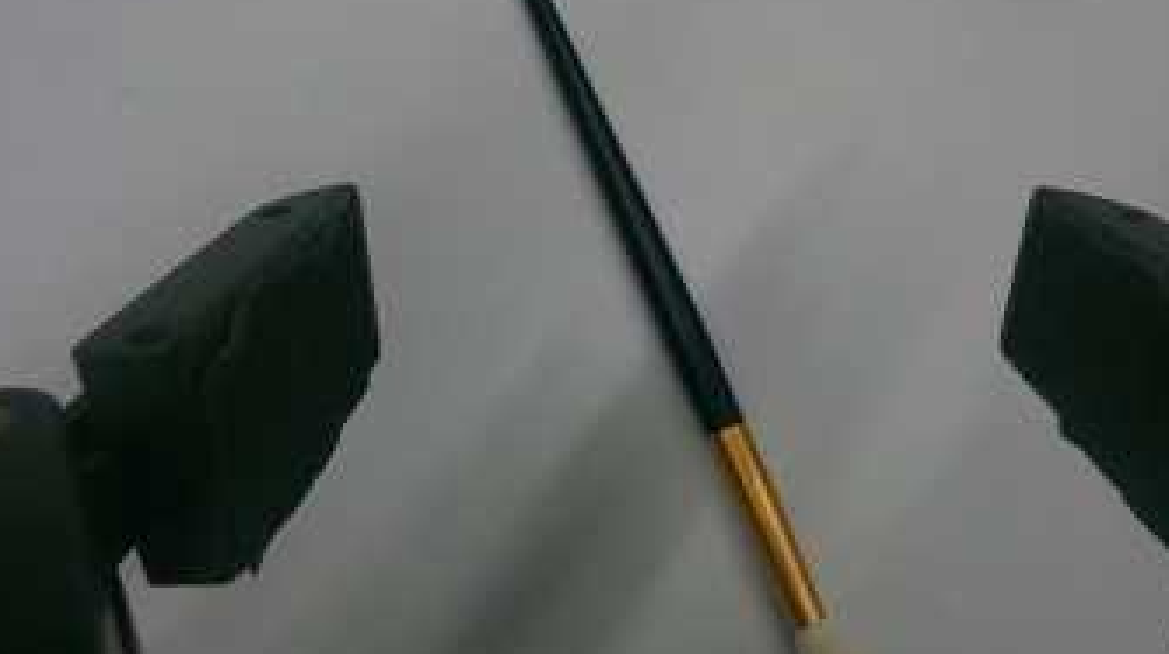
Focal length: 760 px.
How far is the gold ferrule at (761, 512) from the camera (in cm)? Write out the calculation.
True span ≈ 3.6 cm
Endpoints: (726, 428), (808, 625)
Span in pixels = √((808 − 726)² + (625 − 428)²) = 213 px
Distance = focal length × true span ÷ span in pixels = 760 × 3.6 ÷ 213 = 12.8 cm
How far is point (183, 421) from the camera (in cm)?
6.5
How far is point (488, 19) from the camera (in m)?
0.167
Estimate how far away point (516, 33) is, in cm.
16.7
